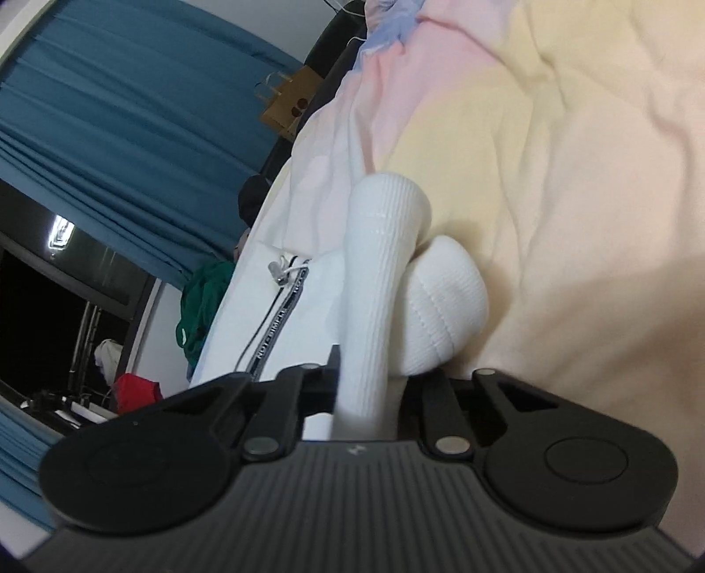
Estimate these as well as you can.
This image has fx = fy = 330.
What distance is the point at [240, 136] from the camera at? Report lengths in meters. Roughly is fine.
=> Around 1.5 metres.
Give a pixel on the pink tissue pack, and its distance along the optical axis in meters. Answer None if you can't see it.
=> None
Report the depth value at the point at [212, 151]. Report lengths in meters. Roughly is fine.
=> Its depth is about 1.4 metres.
